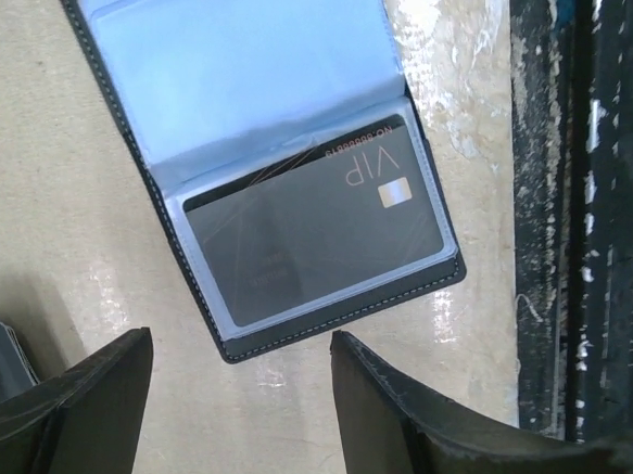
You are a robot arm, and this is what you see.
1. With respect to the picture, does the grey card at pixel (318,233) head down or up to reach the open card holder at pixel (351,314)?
down
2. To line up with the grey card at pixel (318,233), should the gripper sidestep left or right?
right
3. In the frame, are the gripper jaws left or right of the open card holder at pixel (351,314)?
left
